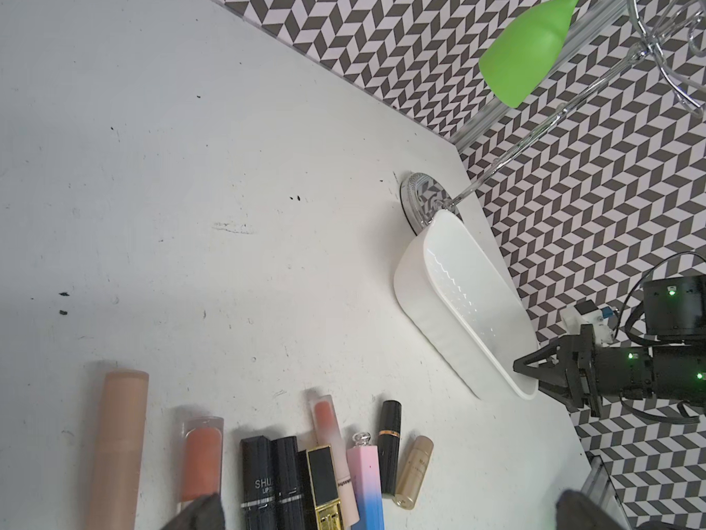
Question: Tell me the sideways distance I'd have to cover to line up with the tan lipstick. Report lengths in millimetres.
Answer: Close to 138 mm left.

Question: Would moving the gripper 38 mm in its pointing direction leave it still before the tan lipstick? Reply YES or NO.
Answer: YES

